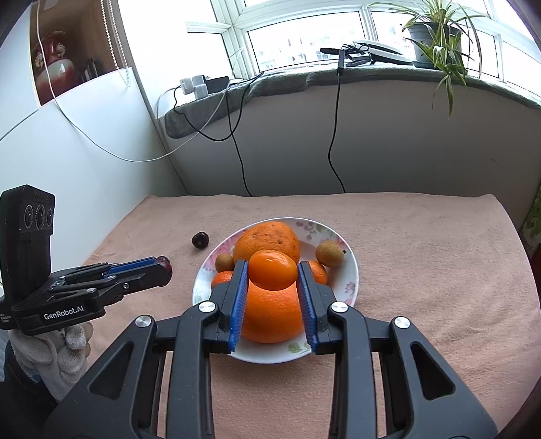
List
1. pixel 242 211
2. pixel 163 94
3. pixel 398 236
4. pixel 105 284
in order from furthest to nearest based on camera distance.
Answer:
pixel 163 94, pixel 242 211, pixel 398 236, pixel 105 284

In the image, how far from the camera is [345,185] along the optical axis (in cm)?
46.4

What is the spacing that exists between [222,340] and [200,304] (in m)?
0.02

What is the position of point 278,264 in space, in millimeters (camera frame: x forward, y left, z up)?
(114, -4, -25)

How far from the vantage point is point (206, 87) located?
18.03 inches

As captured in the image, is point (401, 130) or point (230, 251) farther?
point (401, 130)

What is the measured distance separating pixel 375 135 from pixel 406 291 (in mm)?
317

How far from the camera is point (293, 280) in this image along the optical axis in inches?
4.54

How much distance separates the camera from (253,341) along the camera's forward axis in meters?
0.17

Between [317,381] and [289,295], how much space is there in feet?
0.29

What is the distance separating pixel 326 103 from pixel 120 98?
1.756 ft

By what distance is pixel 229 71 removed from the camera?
95.9cm

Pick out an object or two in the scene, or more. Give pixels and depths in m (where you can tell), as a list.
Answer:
- plate (348, 271): 0.195 m
- potted plant (437, 34)
- small orange mandarin (272, 270): 0.113 m

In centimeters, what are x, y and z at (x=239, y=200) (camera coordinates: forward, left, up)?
(39.9, 6.0, 3.6)

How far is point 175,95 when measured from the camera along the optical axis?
54.2 centimetres

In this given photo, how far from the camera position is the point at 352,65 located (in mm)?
331

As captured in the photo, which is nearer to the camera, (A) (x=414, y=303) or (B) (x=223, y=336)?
(B) (x=223, y=336)

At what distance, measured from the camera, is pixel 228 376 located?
163mm
